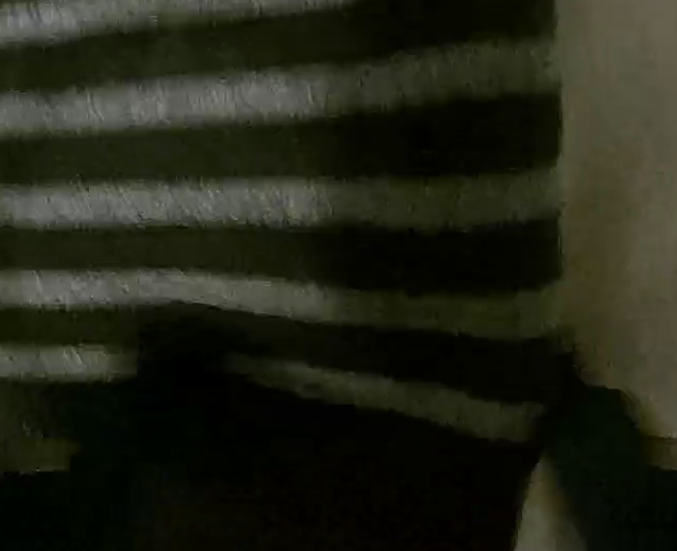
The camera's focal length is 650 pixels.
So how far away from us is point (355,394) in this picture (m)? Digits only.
0.112

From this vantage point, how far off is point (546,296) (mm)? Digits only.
104

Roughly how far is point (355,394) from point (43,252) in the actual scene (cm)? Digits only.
6.5

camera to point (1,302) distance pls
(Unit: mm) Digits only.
117

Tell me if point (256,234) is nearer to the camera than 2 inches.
no

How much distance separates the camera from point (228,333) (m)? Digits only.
0.113

